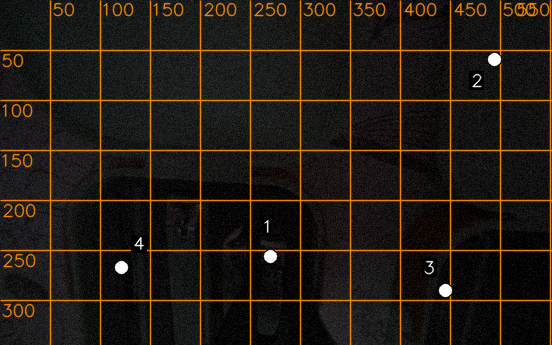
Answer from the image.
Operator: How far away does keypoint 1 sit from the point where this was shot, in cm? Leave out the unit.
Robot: 8.7
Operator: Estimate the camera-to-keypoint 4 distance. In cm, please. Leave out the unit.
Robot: 8.9
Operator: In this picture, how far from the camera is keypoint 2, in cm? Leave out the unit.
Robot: 9.0
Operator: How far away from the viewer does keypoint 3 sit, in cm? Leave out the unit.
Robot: 9.4
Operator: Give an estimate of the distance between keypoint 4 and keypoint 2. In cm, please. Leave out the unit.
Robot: 19.5
